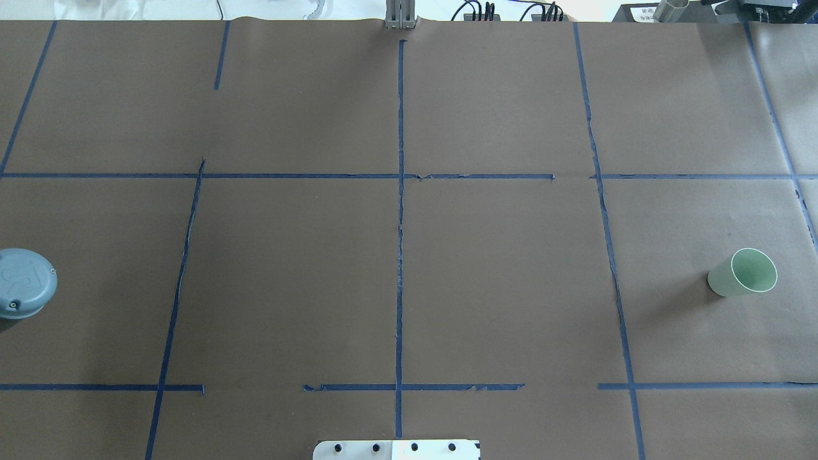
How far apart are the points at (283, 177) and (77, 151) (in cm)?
42.9
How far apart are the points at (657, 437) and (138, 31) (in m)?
1.329
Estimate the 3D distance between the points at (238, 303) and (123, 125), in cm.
47.5
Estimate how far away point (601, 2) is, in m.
1.202
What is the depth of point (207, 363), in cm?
76.5
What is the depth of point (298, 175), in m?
0.894
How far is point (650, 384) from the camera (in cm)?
76.2
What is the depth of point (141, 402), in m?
0.740
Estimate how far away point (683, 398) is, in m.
0.756
